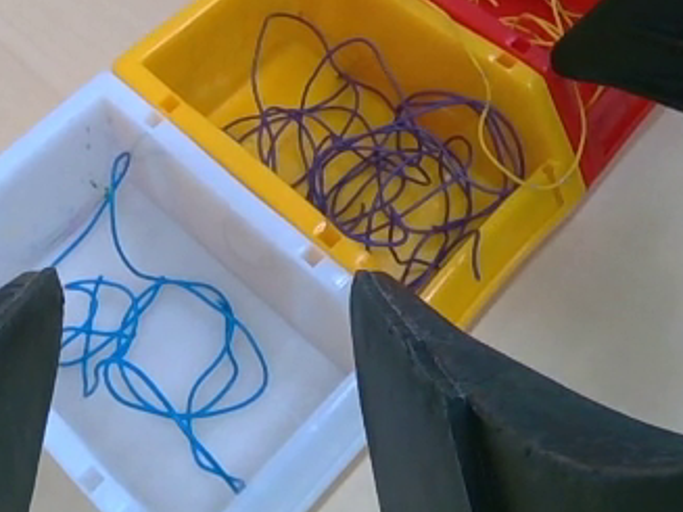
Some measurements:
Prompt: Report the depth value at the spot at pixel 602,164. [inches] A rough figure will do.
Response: The spot at pixel 602,164 lies at roughly 15 in from the camera.

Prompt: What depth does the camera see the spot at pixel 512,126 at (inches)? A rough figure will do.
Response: The depth of the spot at pixel 512,126 is 14 in.

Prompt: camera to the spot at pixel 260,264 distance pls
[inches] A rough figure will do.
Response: The z-distance from the camera to the spot at pixel 260,264 is 14 in.

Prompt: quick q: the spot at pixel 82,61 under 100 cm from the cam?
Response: Yep

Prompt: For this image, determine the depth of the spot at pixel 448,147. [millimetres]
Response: The spot at pixel 448,147 lies at roughly 396 mm from the camera.

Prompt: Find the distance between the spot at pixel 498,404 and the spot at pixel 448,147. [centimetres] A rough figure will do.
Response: Going straight from the spot at pixel 498,404 to the spot at pixel 448,147 covers 32 cm.

